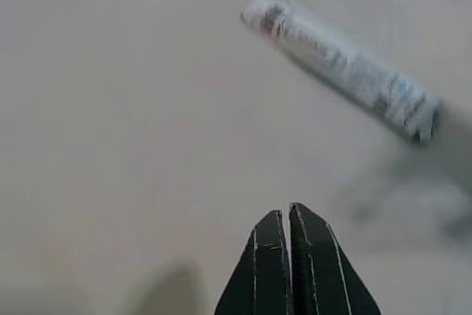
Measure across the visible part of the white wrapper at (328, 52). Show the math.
Physical size ≈ 13.5 cm
Opposite edges: (253, 0), (434, 125)
Size in the image = sqrt((434 - 253)^2 + (125 - 0)^2) = 220 px
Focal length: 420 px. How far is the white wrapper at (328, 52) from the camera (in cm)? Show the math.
Depth = focal length * physical size / size in the image = 420 * 13.5 / 220 = 25.8 cm
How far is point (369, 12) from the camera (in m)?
0.284
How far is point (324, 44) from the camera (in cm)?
24.4
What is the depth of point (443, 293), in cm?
18.7
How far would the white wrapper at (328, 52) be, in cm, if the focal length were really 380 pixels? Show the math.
Depth = focal length * physical size / size in the image = 380 * 13.5 / 220 = 23.3 cm
